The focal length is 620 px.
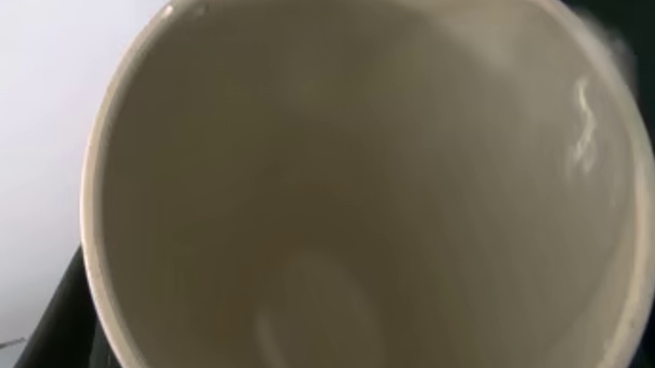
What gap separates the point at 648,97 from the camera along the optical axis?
255mm

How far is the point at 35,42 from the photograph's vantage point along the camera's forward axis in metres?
0.244

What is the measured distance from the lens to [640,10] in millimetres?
253

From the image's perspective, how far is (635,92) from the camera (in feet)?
0.848

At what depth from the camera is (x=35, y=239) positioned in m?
0.321

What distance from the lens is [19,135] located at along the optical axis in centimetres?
27.0

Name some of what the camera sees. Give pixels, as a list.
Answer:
- beige cup [369,228]

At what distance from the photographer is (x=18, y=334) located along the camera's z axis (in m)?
0.379

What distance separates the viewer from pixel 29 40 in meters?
0.243
